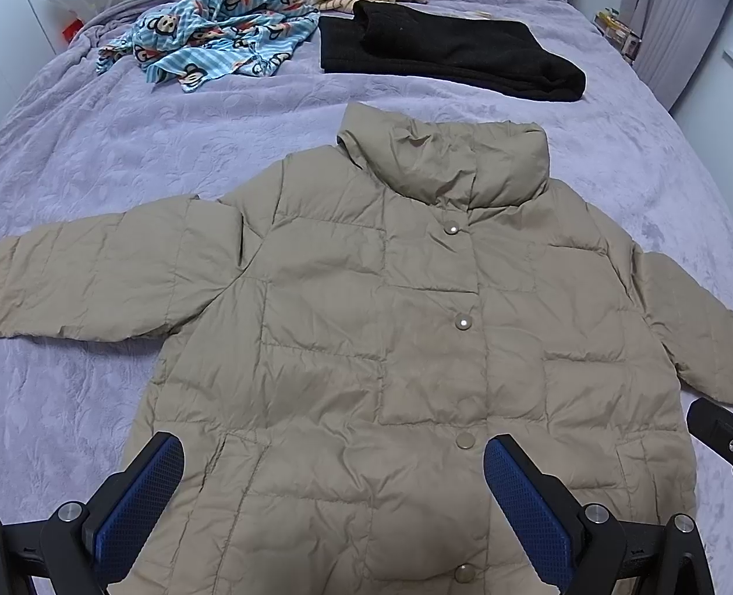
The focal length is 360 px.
<question>Say how much deeper pixel column 100, row 446 sits than pixel column 228, row 559.</question>
<answer>around 5.1 cm</answer>
<question>Which is at a greater distance from the camera, pixel column 478, row 114 or pixel column 360, row 192?</question>
<answer>pixel column 478, row 114</answer>
<question>What's the as-the-crow-flies distance from pixel column 573, row 583 to pixel column 360, row 192?</question>
<answer>around 35.0 cm</answer>
<question>How much further from the camera does pixel column 506, row 137 appear to be than pixel column 573, row 583?</question>
<answer>around 32.3 cm</answer>
<question>Where along the depth axis is pixel column 343, row 371, counting from the camera?</question>
<answer>around 28.6 cm</answer>
<question>Find the real distance, not the image one, between pixel column 228, row 559 and pixel column 100, row 446.</question>
<answer>around 16.9 cm</answer>
